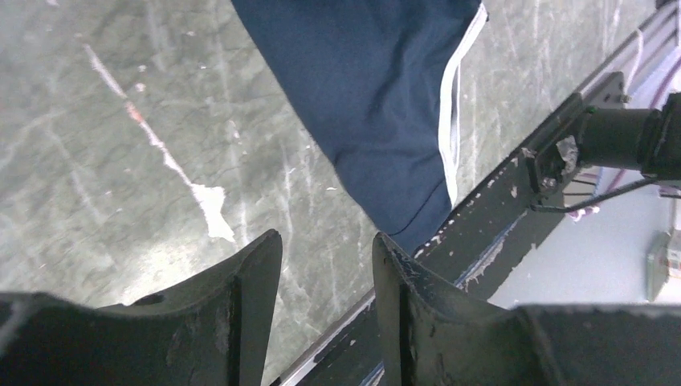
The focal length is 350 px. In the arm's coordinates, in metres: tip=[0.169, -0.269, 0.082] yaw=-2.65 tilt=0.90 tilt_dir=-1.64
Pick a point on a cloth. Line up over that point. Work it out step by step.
Cloth: at (362, 56)
Spot straight below the gripper: (263, 207)
Offset right in the picture ≈ 0.061 m
Offset up in the picture ≈ 0.091 m
Picture right, in the arm's axes = (cos(yaw), sin(yaw)) = (cos(-2.65), sin(-2.65)) = (-0.882, -0.472)
Picture up, in the arm's axes = (-sin(yaw), cos(yaw)) = (0.472, -0.882)
Move = offset right × picture right + offset up × picture up = 0.061 × (-0.882, -0.472) + 0.091 × (0.472, -0.882) = (-0.011, -0.109) m
New position = tip + move = (0.169, -0.269) + (-0.011, -0.109) = (0.158, -0.378) m
Distance to move = √((-0.011)² + (-0.109)²) = 0.110 m
Lined up to begin with (within 0.02 m)? 0.110 ≥ 0.02, so no
